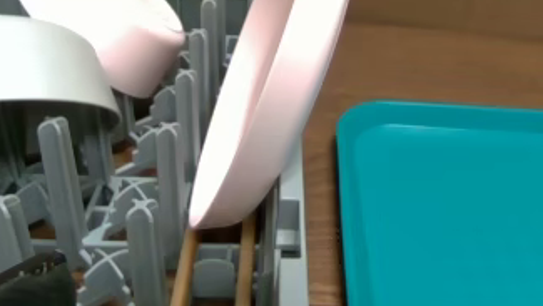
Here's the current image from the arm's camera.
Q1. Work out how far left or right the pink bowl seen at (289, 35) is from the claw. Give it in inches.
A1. left 0.6 in

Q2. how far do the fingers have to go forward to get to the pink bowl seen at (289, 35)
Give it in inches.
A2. 4.1 in

